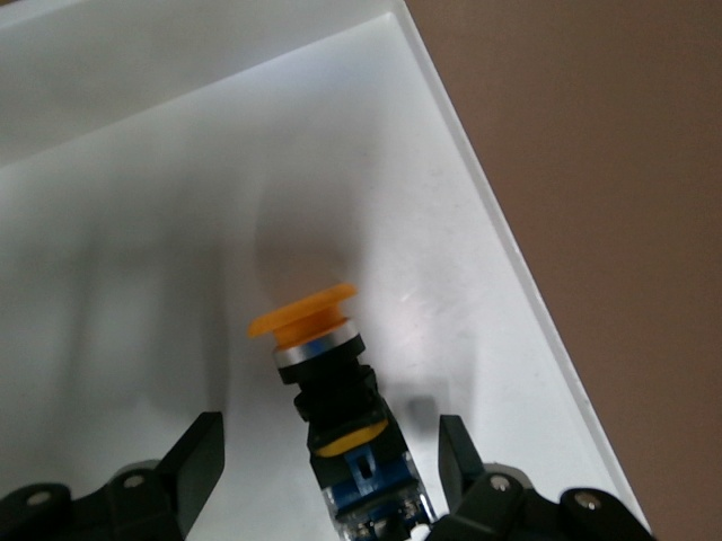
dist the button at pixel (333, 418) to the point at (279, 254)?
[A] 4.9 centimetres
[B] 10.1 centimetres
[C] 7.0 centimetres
[C]
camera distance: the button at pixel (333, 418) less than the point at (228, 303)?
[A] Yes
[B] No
[A]
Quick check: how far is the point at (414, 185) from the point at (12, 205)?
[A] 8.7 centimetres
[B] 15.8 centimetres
[B]
